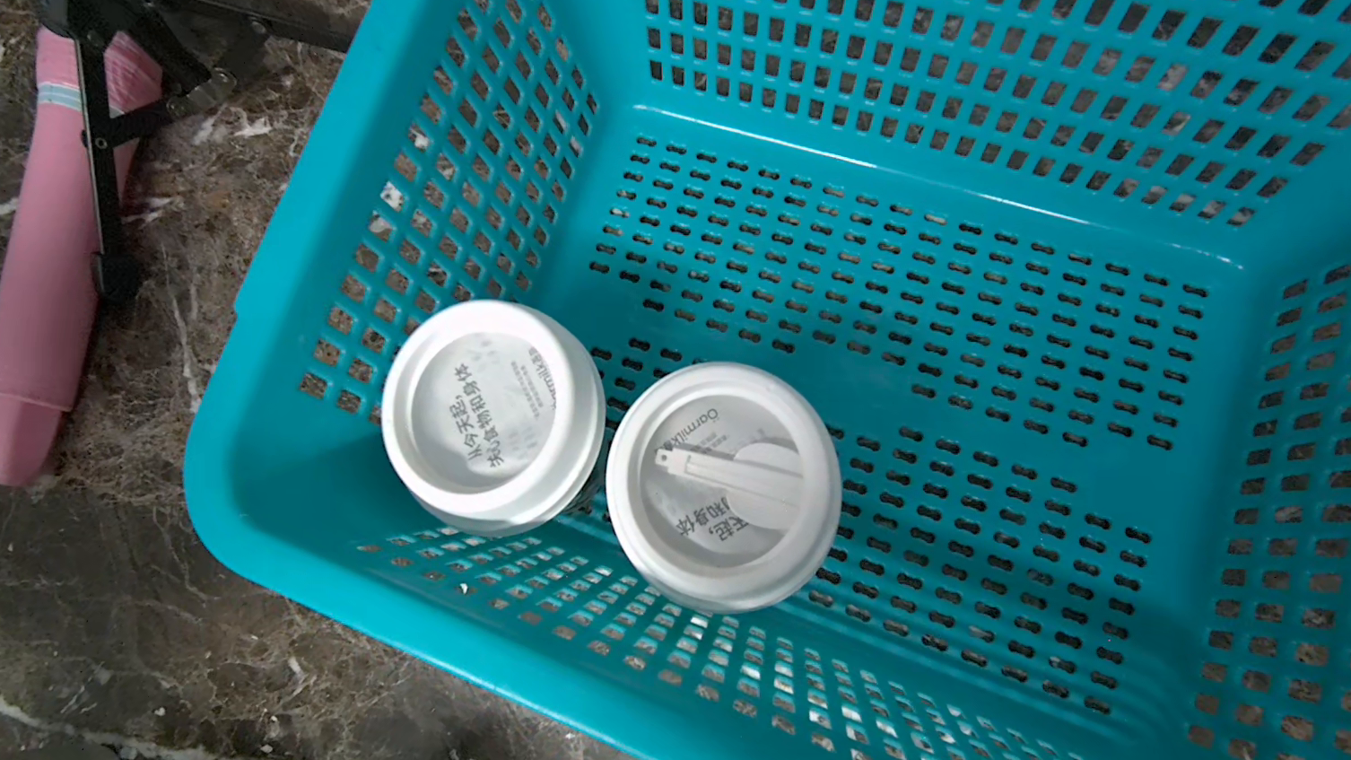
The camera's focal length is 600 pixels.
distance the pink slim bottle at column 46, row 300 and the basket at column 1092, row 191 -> 0.465 meters
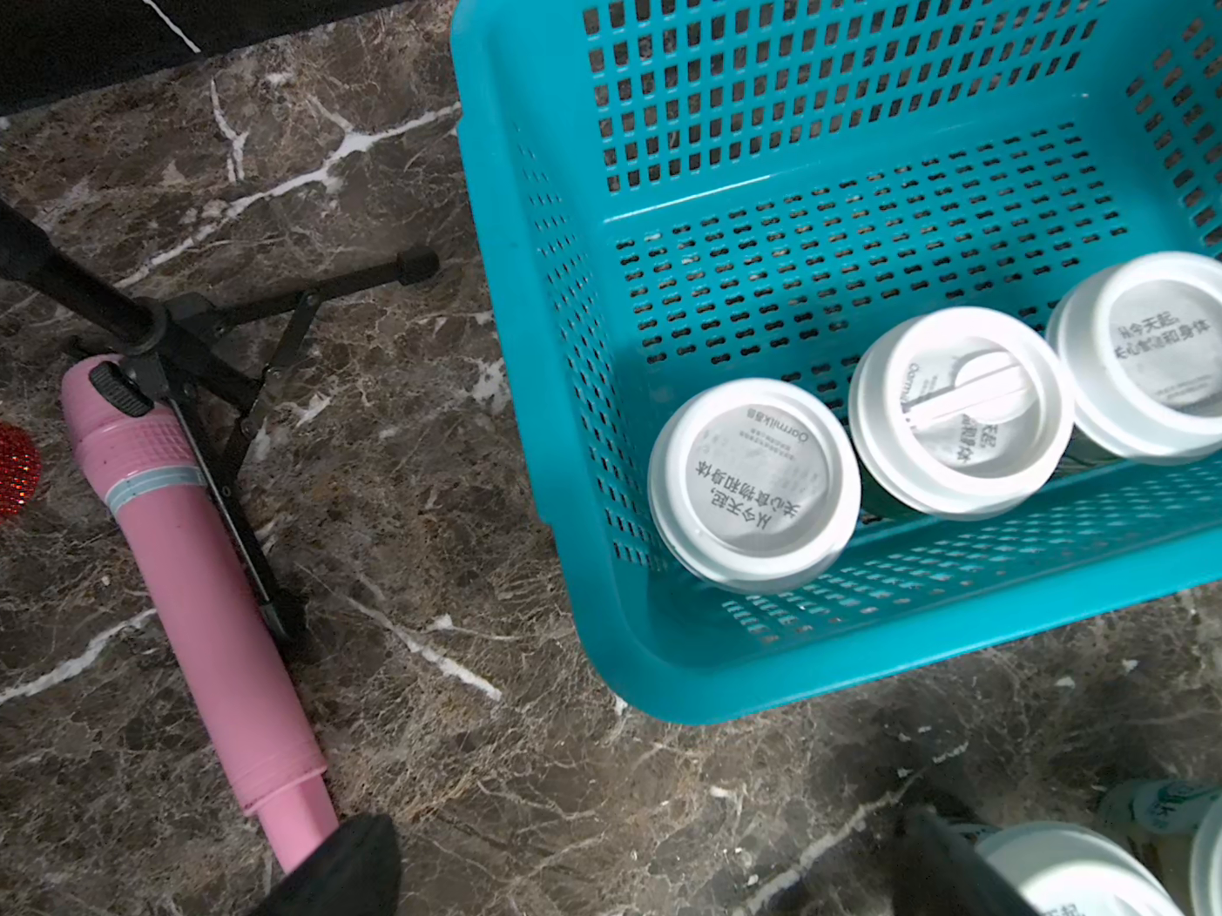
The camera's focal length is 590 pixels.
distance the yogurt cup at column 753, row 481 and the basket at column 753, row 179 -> 0.186 meters
